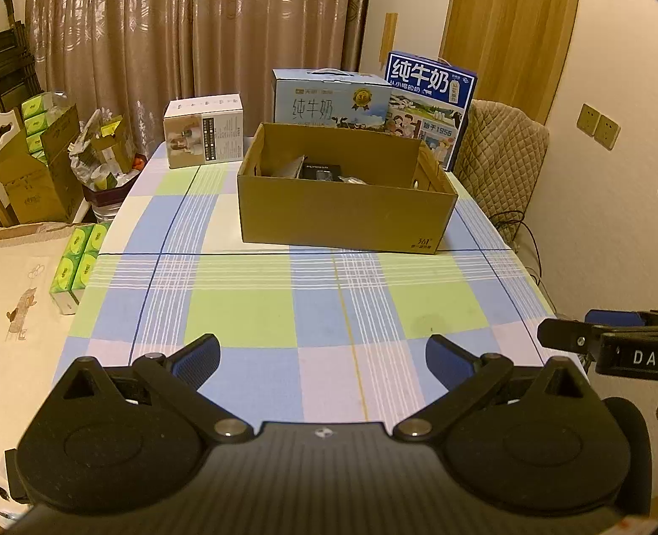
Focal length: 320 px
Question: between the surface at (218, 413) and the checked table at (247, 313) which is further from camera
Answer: the checked table at (247, 313)

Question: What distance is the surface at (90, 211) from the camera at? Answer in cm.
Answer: about 102.2 centimeters

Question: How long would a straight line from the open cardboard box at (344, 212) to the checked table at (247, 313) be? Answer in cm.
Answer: about 20.2 centimeters

